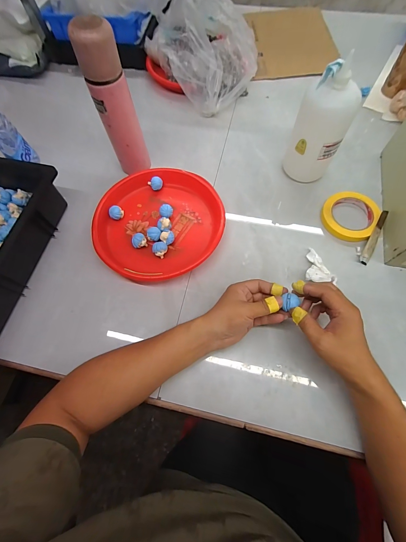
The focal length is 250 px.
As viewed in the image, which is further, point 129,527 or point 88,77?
point 88,77

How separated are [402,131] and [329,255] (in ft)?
0.951

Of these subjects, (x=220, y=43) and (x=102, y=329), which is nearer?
(x=102, y=329)

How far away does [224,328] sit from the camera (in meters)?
0.364

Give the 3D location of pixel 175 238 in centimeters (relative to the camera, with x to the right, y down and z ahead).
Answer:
(-5.5, -6.5, 50.6)

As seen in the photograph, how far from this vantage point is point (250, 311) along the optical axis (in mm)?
369

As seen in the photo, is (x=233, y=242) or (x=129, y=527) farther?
(x=233, y=242)

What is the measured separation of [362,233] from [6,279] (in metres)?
0.644

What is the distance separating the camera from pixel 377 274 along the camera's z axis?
0.460m

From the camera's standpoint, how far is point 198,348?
1.212ft

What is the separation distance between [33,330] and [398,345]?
0.631 m

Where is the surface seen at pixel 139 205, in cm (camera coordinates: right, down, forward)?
(-13.5, -14.0, 53.9)

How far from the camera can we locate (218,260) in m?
0.488

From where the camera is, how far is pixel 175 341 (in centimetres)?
36.8

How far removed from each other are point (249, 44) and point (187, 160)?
263 mm

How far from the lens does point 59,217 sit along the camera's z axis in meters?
0.526

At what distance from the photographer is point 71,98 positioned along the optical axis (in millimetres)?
735

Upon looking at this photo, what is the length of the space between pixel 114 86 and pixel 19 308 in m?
0.421

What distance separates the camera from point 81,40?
34.9cm

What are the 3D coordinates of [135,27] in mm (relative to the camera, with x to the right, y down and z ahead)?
(-177, -638, 669)

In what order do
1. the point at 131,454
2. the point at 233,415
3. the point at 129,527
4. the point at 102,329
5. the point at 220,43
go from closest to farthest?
1. the point at 129,527
2. the point at 233,415
3. the point at 102,329
4. the point at 220,43
5. the point at 131,454

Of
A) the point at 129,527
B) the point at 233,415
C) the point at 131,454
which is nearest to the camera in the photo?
the point at 129,527

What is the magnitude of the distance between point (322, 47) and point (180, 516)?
1.132 m
